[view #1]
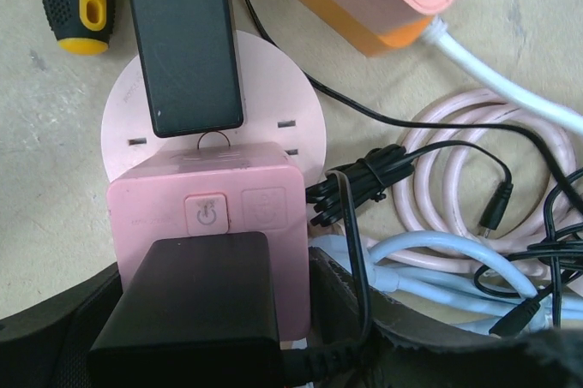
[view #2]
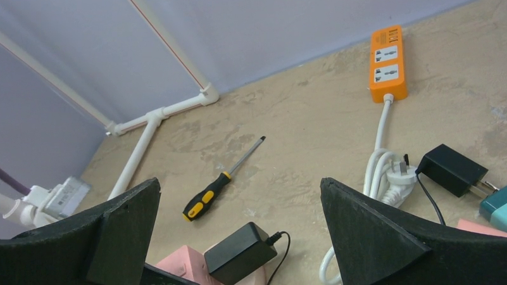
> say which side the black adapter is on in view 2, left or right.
Right
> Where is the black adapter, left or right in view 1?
Left
